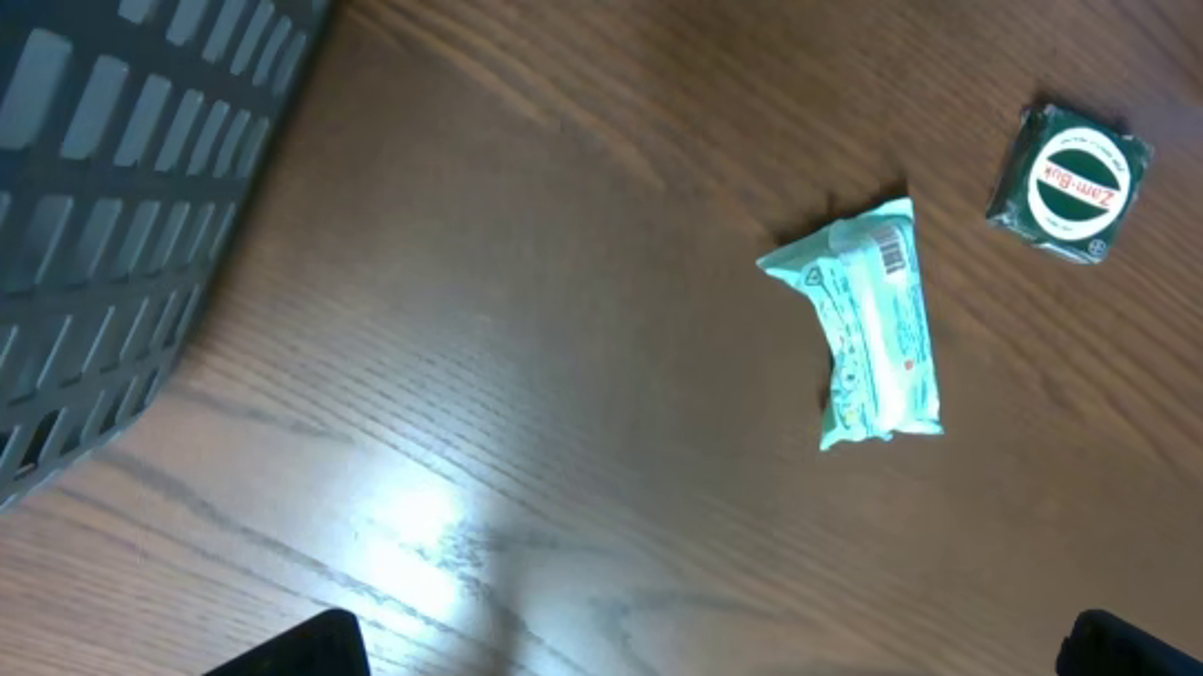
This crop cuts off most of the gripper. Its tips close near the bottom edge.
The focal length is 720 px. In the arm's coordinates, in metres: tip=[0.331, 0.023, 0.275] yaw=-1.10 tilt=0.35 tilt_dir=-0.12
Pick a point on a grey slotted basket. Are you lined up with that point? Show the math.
Grey slotted basket: at (142, 85)
Going straight down, the gripper lands at: (596, 374)
Gap right in the picture ≈ -0.130 m
Gap up in the picture ≈ 0.101 m
Picture right, in the arm's axes = (cos(yaw), sin(yaw)) = (cos(-1.10), sin(-1.10)) = (0.454, -0.891)
Picture up, in the arm's axes = (-sin(yaw), cos(yaw)) = (0.891, 0.454)
Move = gap right × picture right + gap up × picture up = -0.130 × (0.454, -0.891) + 0.101 × (0.891, 0.454) = (0.031, 0.162) m
Goal = tip + move = (0.331, 0.023) + (0.031, 0.162) = (0.362, 0.185) m
Distance to move = √(0.031² + 0.162²) = 0.165 m
Lined up (within 0.02 m)? 0.165 ≥ 0.02, so no
